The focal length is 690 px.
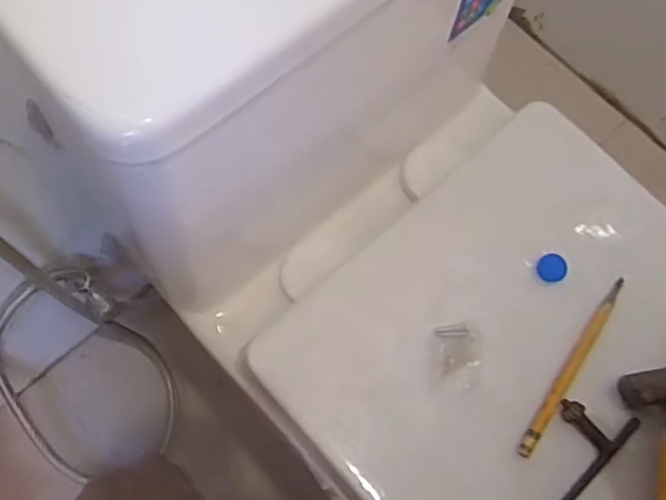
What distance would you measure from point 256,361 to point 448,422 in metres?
0.145

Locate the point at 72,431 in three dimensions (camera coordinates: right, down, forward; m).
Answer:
(-0.348, 0.243, 0.889)

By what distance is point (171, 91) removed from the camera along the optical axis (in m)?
0.320

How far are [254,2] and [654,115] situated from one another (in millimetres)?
912

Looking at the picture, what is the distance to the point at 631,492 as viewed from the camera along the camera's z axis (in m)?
0.496

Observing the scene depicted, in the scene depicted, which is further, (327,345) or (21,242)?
(21,242)

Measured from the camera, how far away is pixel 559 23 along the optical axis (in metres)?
1.153

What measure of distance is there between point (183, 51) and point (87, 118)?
0.187 feet

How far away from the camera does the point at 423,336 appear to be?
1.686ft

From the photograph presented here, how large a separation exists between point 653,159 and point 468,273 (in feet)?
2.410

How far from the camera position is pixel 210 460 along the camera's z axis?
0.895 metres

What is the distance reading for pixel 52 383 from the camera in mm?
888

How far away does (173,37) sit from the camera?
329mm

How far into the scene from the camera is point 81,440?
88.9 cm

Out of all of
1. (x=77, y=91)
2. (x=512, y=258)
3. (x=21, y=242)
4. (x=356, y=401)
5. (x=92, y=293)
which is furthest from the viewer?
(x=92, y=293)

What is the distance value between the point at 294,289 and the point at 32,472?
49.4 cm

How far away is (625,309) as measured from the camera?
541 mm

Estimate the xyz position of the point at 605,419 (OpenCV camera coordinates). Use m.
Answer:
(0.196, 0.123, 0.511)

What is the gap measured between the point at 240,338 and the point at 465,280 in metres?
0.180

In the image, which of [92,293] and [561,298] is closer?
[561,298]

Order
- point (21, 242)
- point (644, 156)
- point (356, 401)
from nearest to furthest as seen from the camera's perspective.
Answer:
point (356, 401) < point (21, 242) < point (644, 156)

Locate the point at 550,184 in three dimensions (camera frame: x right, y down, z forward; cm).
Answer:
(17.4, -5.2, 57.5)

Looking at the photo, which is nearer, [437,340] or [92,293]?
[437,340]
